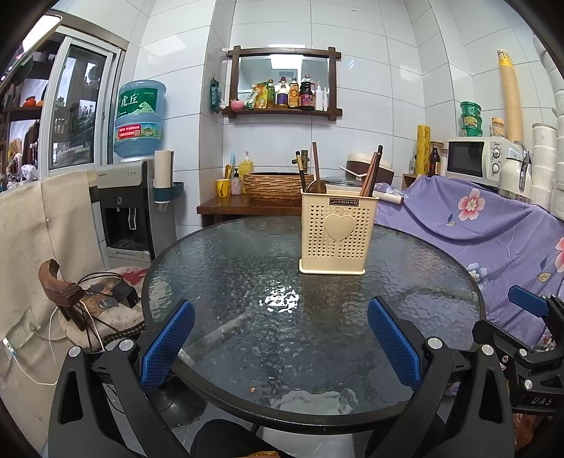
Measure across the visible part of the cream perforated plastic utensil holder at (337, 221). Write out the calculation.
True span ≈ 13.1 cm
Edge pixels: (301, 231), (371, 233)
Span in pixels = sqrt((371 - 301)^2 + (233 - 231)^2) = 70 px
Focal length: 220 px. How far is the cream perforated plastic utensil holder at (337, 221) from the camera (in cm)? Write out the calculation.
Depth = focal length * true span / span in pixels = 220 * 13.1 / 70 = 41.2 cm
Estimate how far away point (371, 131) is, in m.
1.279
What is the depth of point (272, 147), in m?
1.345
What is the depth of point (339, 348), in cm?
23.8
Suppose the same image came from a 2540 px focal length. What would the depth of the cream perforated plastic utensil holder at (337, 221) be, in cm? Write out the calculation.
Depth = focal length * true span / span in pixels = 2540 * 13.1 / 70 = 475.3 cm
